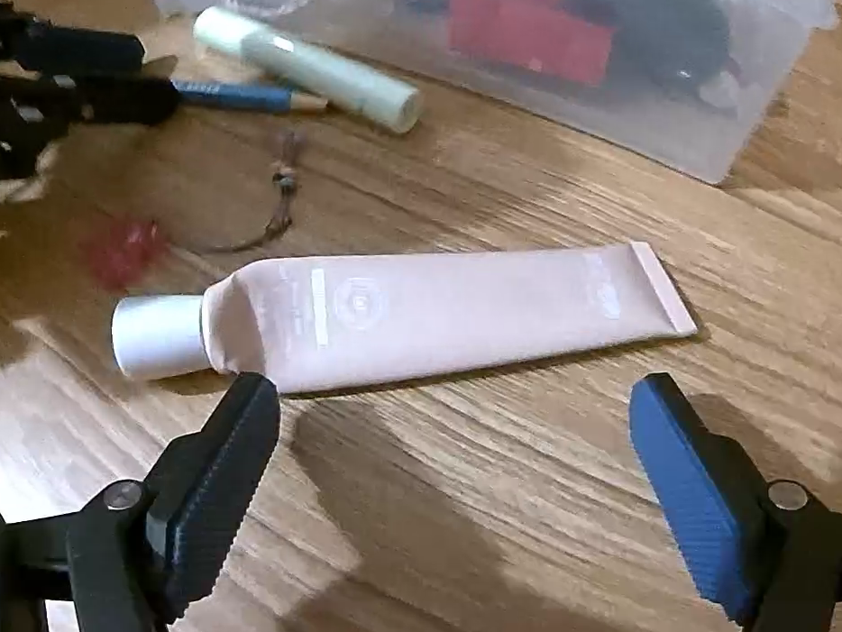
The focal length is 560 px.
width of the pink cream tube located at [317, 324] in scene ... 30 mm
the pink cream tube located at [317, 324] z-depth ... 128 mm
